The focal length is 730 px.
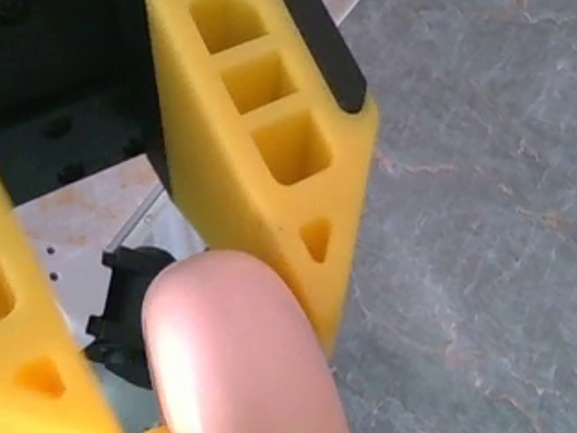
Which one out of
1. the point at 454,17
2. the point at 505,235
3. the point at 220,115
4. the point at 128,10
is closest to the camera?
the point at 220,115

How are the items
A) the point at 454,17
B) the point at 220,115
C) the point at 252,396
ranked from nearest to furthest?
the point at 252,396, the point at 220,115, the point at 454,17

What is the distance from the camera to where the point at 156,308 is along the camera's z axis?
0.295 feet

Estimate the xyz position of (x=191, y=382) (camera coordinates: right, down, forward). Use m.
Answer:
(-0.011, 0.019, 0.083)

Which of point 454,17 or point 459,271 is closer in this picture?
point 459,271

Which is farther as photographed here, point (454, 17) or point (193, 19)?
point (454, 17)

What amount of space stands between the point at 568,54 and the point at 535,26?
0.041 meters

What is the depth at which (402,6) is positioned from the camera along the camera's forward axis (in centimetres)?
61.3

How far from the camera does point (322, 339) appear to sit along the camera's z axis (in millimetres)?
104

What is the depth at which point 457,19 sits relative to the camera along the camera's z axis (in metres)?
0.550

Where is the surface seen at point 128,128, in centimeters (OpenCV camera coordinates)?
(-3.5, -1.9, 15.7)

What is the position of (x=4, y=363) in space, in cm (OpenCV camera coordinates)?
(-3.5, 1.8, 9.0)

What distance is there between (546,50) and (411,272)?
170 mm

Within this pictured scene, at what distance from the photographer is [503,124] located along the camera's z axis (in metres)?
0.474

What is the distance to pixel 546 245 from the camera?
1.361 ft

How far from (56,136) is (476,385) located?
1.078 feet

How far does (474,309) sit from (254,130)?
356 mm

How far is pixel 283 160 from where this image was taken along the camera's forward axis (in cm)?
11.4

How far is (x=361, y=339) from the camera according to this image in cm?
50.0

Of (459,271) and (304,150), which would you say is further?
(459,271)

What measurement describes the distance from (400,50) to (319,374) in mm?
538

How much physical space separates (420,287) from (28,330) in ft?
1.328

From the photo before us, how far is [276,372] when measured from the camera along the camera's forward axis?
0.083 m
